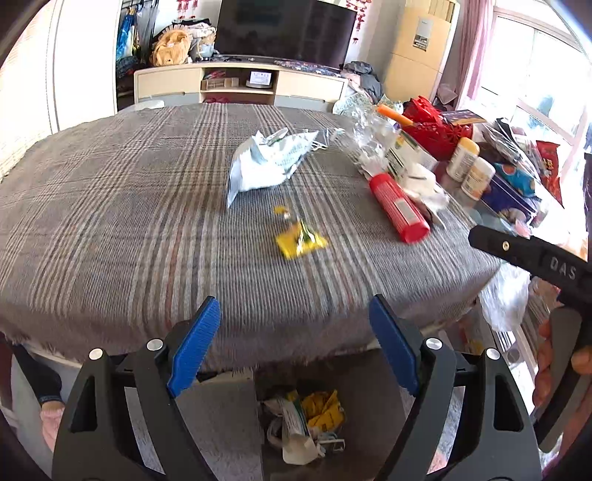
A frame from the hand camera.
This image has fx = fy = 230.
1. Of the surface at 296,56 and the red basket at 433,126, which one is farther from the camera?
The surface at 296,56.
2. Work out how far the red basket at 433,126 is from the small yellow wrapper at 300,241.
Approximately 46.0 cm.
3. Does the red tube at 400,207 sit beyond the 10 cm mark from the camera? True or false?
True.
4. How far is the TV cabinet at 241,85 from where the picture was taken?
Approximately 131.0 cm.
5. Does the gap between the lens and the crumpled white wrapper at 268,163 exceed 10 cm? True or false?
True.
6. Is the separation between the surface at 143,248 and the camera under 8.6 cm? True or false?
False.
